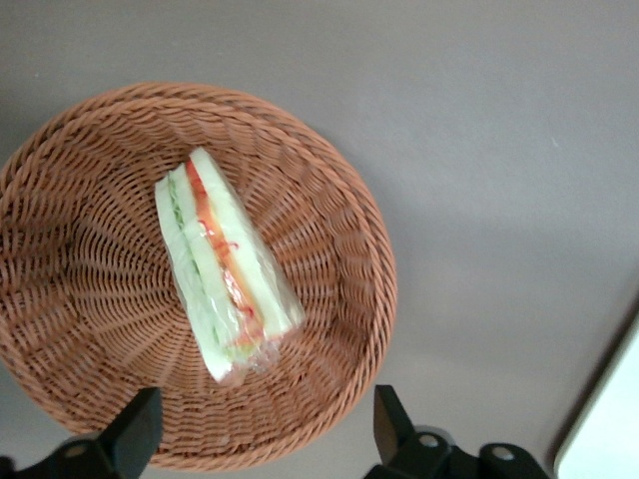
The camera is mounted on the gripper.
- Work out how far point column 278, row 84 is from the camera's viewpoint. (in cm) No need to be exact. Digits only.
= 29
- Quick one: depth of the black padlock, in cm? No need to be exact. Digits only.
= No black padlock visible
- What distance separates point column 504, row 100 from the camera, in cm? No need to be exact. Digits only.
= 30
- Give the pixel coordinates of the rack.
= Can't see any rack
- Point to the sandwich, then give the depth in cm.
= column 226, row 265, 22 cm
